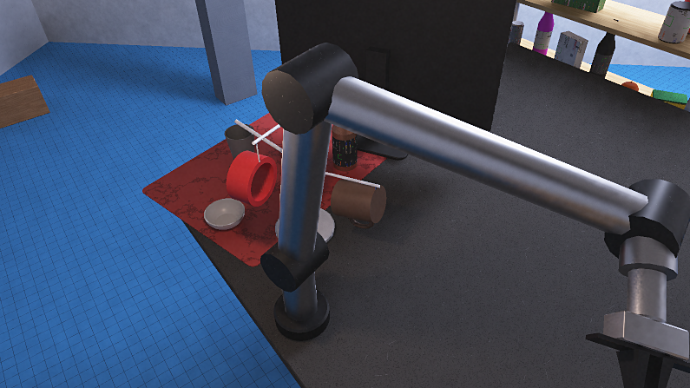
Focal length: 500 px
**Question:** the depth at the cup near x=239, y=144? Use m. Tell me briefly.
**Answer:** 1.32 metres.

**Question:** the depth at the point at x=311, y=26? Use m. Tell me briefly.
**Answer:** 1.33 metres.

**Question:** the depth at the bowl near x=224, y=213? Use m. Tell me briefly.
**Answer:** 1.22 metres.

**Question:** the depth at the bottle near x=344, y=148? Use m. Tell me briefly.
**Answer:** 1.30 metres.

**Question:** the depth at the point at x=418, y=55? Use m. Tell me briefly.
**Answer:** 1.25 metres.

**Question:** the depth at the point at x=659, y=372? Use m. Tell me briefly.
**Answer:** 0.59 metres.

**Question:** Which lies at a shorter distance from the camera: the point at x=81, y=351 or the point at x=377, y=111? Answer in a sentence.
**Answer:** The point at x=377, y=111 is closest.

